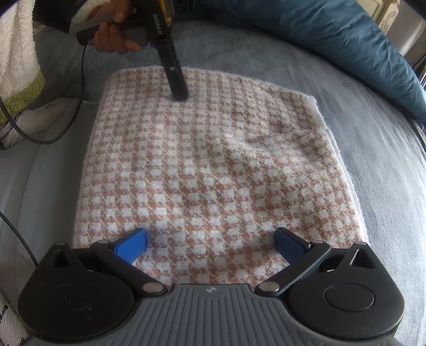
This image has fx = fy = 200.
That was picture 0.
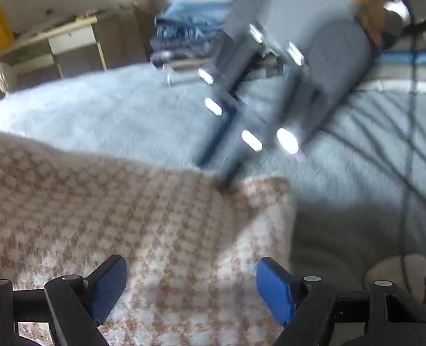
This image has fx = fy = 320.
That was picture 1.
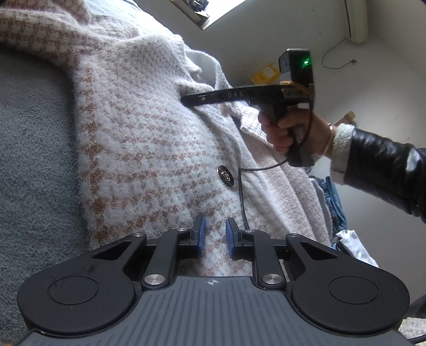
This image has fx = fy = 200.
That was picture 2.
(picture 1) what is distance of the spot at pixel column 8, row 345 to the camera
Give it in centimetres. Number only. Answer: 5.7
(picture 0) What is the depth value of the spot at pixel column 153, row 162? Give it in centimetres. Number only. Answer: 16.7
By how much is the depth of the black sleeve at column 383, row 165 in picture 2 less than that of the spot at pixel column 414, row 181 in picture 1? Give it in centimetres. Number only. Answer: 9.7
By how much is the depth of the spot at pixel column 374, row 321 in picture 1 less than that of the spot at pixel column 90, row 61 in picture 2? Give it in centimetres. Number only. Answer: 4.7
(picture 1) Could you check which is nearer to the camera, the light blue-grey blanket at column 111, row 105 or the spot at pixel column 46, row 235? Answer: spot at pixel column 46, row 235
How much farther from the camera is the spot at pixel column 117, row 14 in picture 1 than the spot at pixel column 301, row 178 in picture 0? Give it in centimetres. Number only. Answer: 137.5
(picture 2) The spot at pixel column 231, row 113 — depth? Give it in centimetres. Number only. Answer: 40.0
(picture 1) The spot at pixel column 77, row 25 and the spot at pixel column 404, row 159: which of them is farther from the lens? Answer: spot at pixel column 77, row 25
